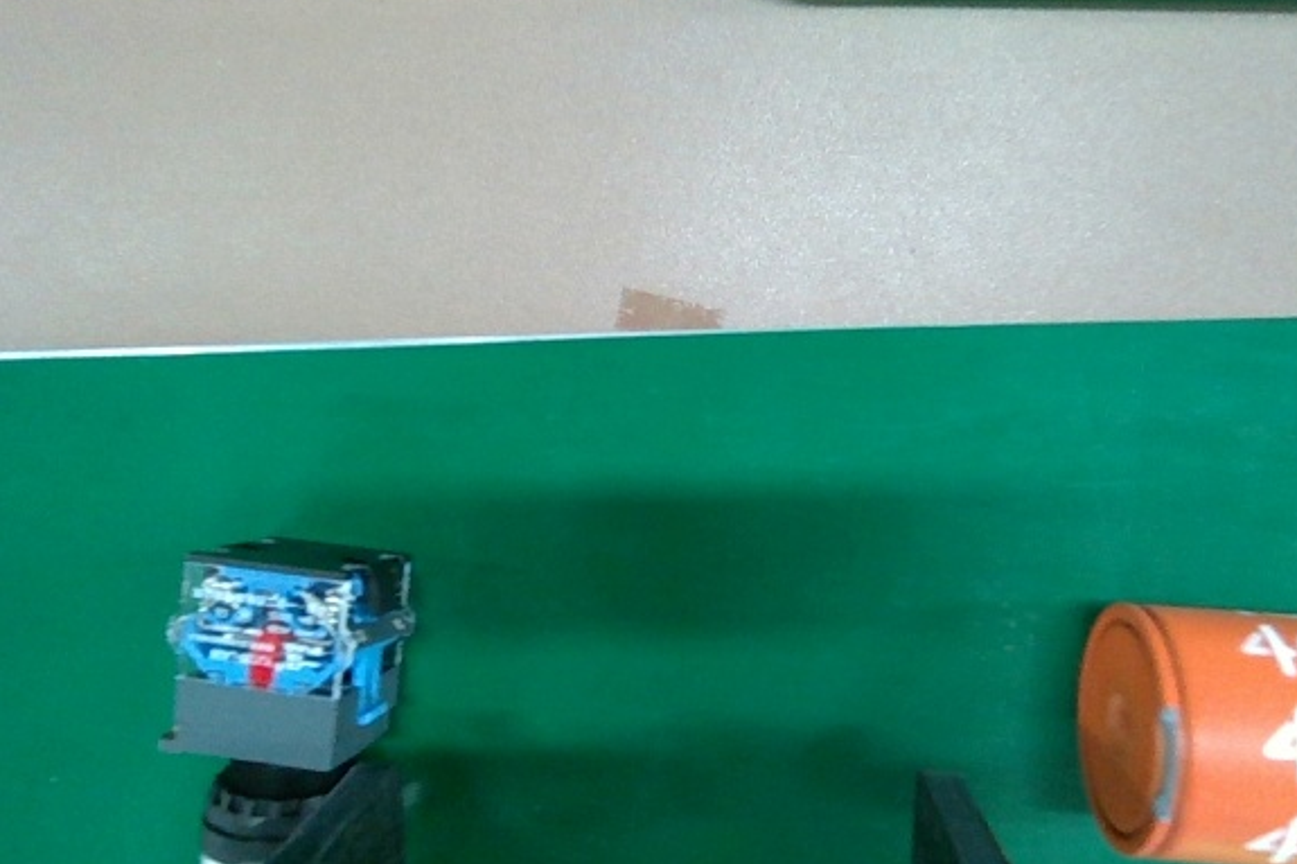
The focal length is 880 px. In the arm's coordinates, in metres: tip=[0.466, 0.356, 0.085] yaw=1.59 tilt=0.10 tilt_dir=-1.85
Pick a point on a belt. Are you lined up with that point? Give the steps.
Belt: pixel (718, 474)
Going straight down, the gripper lands at: (681, 748)
Error right in the image ~ 0.009 m
Error up in the image ~ 0.059 m
Image right, in the arm's axes = (cos(yaw), sin(yaw)) = (cos(1.59), sin(1.59)) = (-0.019, 1.000)
Image up, in the arm's axes = (-sin(yaw), cos(yaw)) = (-1.000, -0.019)
Move = error right * image right + error up * image up = 0.009 * (-0.019, 1.000) + 0.059 * (-1.000, -0.019) = (-0.059, 0.008) m
Goal = tip + move = (0.466, 0.356) + (-0.059, 0.008) = (0.407, 0.364) m
Distance to move = sqrt((-0.059)**2 + 0.008**2) = 0.060 m
Lined up (within 0.02 m)? 0.060 >= 0.02, so no
